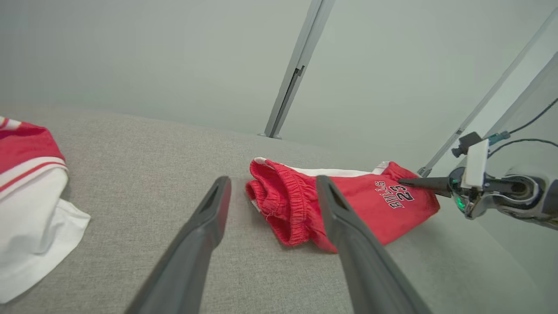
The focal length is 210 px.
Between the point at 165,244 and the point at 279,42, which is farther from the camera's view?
the point at 279,42

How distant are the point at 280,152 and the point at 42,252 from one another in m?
0.349

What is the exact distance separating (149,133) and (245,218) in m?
0.221

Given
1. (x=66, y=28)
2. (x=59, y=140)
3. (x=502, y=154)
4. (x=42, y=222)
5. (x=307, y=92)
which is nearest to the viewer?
(x=42, y=222)

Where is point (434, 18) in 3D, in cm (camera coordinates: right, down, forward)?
(53.3, -50.7, 70.0)

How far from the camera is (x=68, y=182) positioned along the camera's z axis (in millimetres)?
213

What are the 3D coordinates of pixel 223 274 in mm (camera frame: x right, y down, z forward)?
(-51, 100, 198)

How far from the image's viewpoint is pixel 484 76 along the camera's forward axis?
91.7 cm

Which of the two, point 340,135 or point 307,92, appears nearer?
point 307,92

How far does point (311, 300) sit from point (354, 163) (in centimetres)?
37.4

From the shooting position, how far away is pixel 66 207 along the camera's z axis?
0.177m

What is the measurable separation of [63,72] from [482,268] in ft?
3.224

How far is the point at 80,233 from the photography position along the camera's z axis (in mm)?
178

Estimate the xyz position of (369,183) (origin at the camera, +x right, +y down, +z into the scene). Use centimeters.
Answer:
(15.2, 2.7, 35.9)

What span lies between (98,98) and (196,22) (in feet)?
1.077

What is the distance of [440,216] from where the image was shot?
0.459m

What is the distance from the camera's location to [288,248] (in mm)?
245

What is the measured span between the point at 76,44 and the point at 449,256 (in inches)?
34.59

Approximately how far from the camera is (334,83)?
758 mm

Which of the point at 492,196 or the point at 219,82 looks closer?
the point at 492,196

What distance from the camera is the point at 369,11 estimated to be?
25.03 inches

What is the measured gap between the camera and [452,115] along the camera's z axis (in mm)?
1023

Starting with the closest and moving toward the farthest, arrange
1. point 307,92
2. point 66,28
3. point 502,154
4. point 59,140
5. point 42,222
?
point 42,222 < point 59,140 < point 66,28 < point 307,92 < point 502,154
